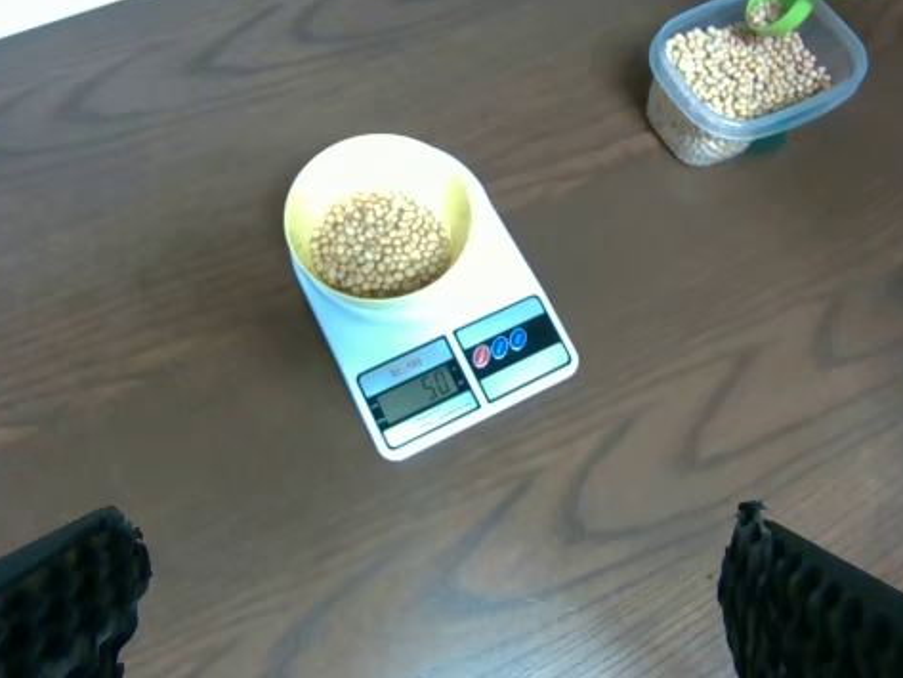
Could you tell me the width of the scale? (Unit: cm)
15.0 cm

